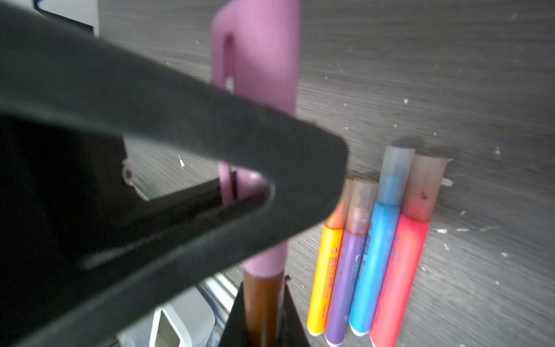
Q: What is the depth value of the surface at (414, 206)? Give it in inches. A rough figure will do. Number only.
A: 5
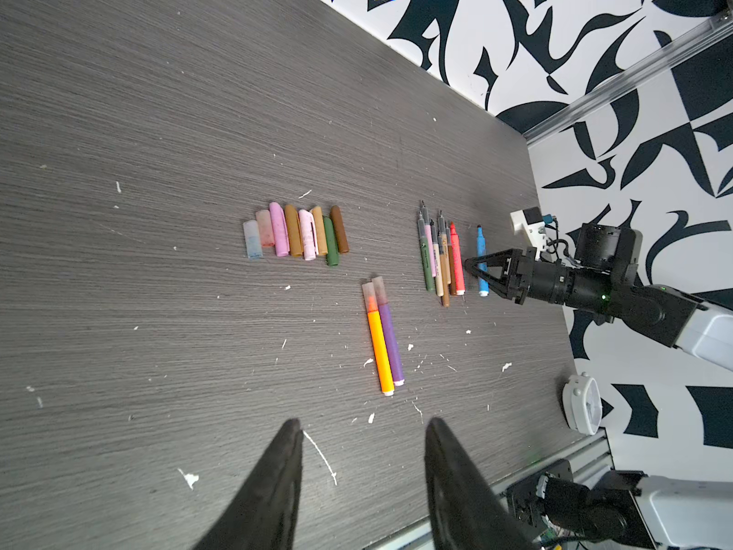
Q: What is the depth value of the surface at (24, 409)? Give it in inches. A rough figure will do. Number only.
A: 9
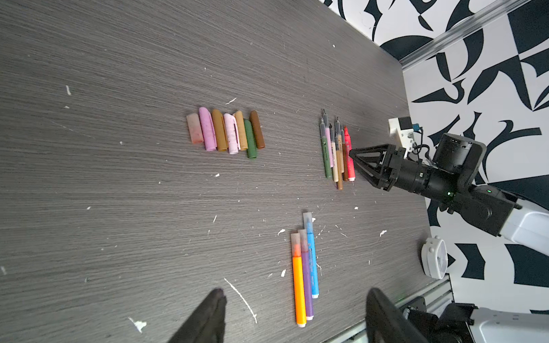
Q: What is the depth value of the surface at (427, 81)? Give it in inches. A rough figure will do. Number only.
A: 31
